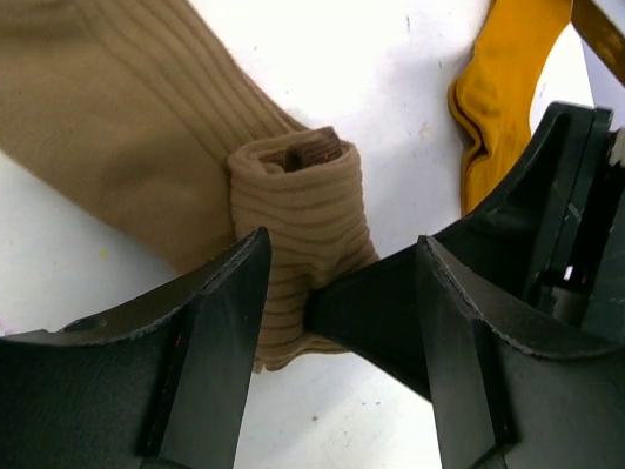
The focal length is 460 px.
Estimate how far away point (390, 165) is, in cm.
25.0
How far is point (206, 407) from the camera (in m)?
0.092
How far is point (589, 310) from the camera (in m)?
0.117
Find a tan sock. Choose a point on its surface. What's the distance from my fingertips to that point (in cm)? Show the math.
Where the fingertips would meet: pixel (341, 244), depth ~ 14.9 cm
Tan sock: pixel (118, 98), depth ~ 15.1 cm
Ahead = object depth - fingertip depth = 15.1 - 14.9 = 0.2 cm
Right of the fingertips ~ -7.4 cm
Down from the fingertips ~ -4.8 cm
Distance = sqrt(ahead**2 + right**2 + down**2) = sqrt(0.2**2 + (-7.4)**2 + (-4.8)**2) = 8.8 cm
